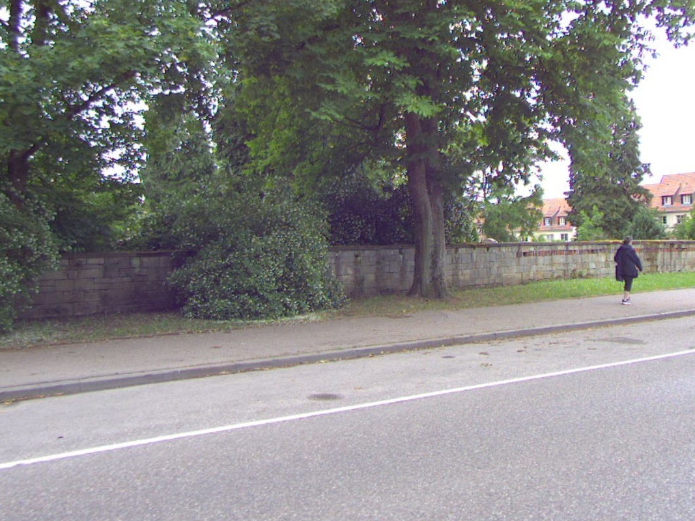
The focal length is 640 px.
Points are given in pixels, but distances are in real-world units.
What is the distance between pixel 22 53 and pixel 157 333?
4533mm

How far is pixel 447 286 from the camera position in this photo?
18582 mm

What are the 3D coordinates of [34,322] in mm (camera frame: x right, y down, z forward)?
(-5611, 1062, 11167)

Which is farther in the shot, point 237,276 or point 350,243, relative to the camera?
point 350,243

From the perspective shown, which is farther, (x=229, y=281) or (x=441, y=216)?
(x=441, y=216)

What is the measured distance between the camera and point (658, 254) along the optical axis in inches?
1068

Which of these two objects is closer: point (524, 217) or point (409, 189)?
point (409, 189)

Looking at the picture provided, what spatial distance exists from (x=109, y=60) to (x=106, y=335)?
4.22 meters

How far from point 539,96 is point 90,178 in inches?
521

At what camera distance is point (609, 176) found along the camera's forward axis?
60.1m

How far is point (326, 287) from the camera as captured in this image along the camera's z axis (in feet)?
47.6

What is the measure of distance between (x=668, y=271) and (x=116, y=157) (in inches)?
782

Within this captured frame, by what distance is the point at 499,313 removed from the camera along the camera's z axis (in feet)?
42.9

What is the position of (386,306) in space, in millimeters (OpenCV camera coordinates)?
(801, 935, 13832)

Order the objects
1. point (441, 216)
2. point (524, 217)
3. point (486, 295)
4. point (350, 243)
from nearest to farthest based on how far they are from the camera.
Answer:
point (486, 295)
point (350, 243)
point (441, 216)
point (524, 217)

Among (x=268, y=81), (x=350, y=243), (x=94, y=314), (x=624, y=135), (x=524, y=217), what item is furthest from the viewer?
(x=524, y=217)

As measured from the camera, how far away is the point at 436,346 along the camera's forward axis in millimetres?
9825

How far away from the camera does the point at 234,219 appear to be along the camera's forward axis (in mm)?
13613

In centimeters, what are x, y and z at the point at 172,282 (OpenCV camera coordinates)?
(-375, 46, 1351)

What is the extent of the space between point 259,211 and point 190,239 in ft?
5.52

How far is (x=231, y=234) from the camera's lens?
510 inches

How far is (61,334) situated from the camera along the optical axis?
9964 mm

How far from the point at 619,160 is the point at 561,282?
49.3 metres
